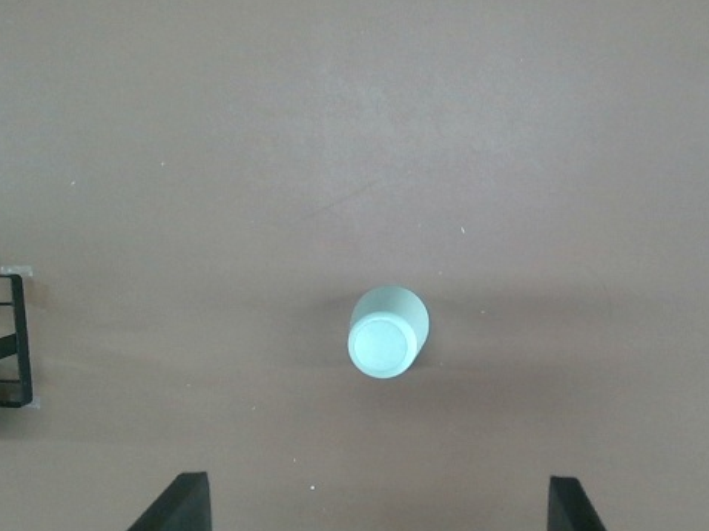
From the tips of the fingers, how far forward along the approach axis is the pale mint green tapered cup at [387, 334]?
30.2 cm.
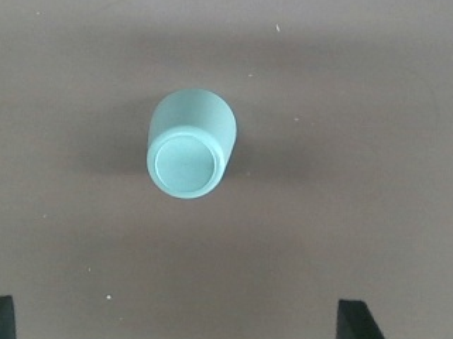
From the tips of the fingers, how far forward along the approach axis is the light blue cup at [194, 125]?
23.8 cm.
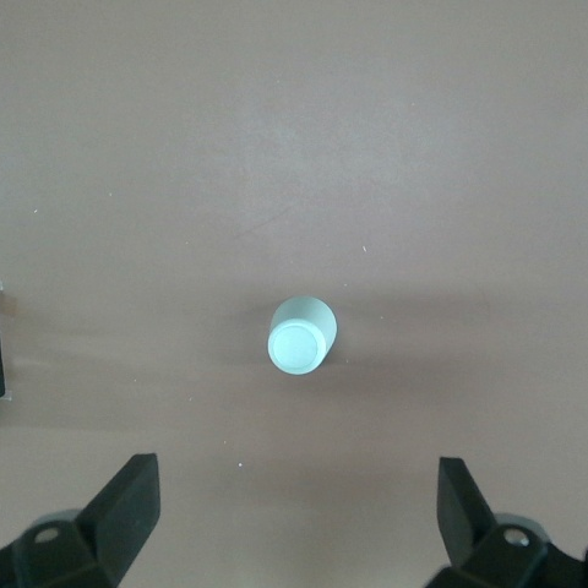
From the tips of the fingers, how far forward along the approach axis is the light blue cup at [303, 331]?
29.4 cm.
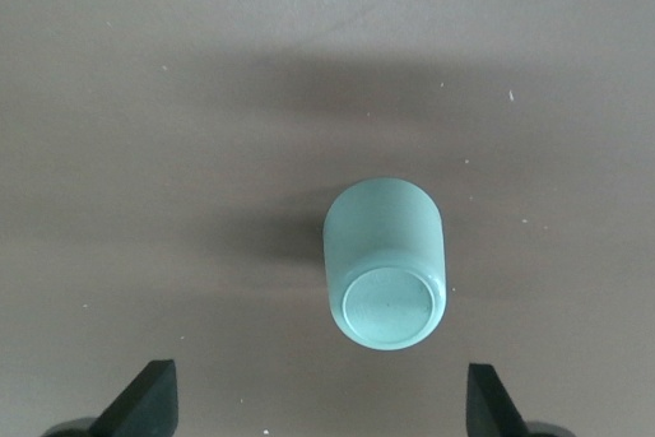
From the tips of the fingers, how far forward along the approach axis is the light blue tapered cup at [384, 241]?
8.0 cm.
